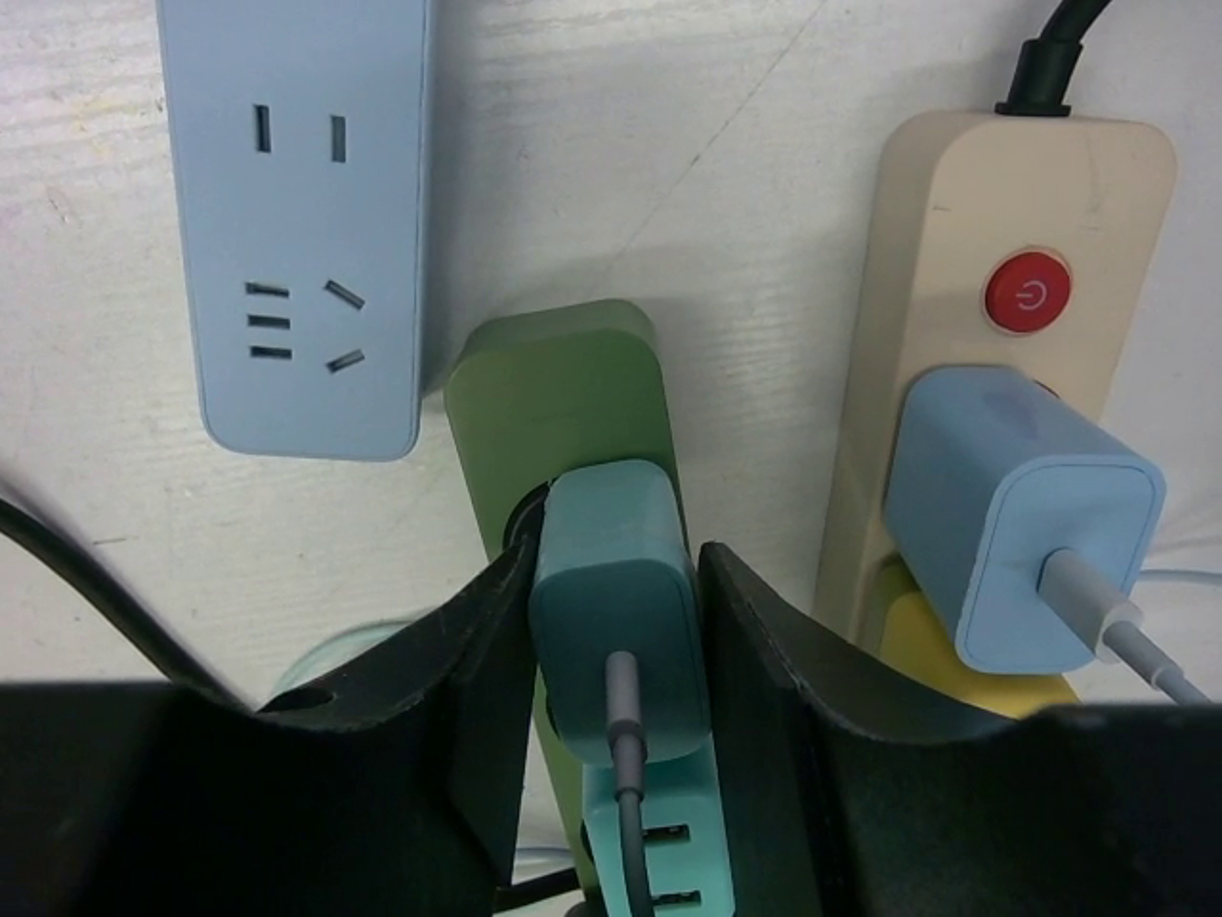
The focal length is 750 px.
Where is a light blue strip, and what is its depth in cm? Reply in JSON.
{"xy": [306, 211], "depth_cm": 13.7}
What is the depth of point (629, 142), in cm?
16.0
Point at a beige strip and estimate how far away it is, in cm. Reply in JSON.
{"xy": [1012, 211], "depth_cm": 13.9}
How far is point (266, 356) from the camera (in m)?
0.150
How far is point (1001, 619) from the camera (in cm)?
12.6
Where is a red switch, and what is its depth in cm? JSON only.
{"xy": [1028, 297], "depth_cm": 14.5}
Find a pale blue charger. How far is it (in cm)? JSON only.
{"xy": [1022, 507], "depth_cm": 11.7}
